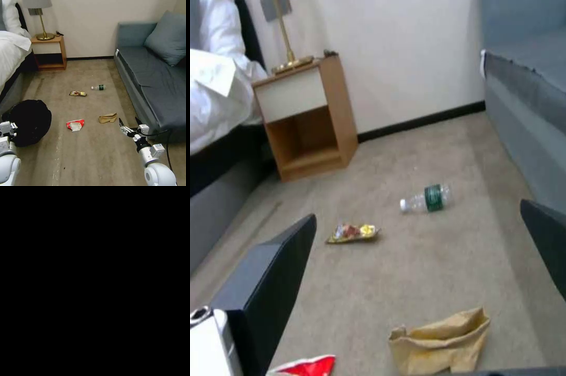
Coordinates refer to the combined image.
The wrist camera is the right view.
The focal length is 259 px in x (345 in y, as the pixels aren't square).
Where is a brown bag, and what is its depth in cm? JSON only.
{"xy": [440, 343], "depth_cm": 46.4}
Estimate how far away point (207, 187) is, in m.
1.110
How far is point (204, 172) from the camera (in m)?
1.097
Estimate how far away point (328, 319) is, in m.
0.634
